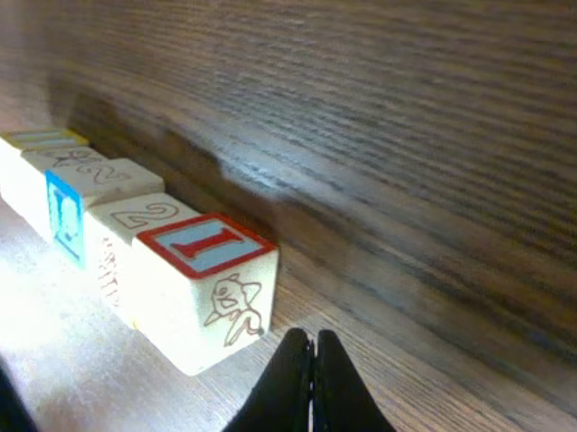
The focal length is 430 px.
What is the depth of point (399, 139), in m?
0.09
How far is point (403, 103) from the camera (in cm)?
9.2
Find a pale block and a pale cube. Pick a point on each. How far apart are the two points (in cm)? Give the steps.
Pale block: pixel (205, 262), depth ≈ 11.2 cm
Pale cube: pixel (97, 182), depth ≈ 14.8 cm
Offset across the image ≈ 5.1 cm
Depth offset = 14.8 − 11.2 = 3.6 cm
Total distance = √(offset across the image² + depth offset²) = √(5.1² + 3.6²) = 6.2 cm
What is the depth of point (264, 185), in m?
0.12
